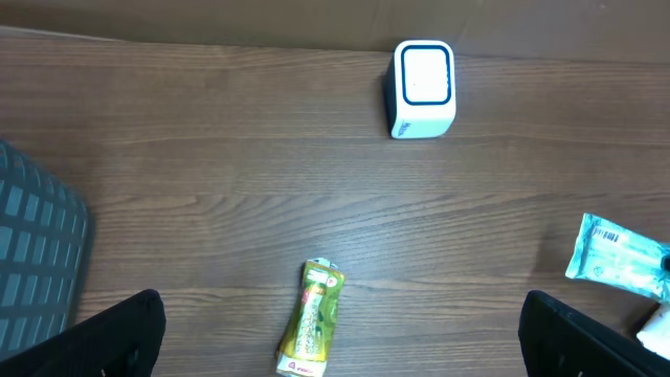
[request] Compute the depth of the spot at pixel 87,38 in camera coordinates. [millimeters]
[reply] 523 mm.
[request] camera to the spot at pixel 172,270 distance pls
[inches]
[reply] 17.2 in.
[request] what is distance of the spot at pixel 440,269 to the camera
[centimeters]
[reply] 47.8 cm.
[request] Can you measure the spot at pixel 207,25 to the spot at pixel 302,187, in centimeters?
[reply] 29.4 cm.
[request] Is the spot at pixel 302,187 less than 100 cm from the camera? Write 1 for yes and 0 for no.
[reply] 1
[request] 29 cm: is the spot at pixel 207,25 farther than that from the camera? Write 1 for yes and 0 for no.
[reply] 1
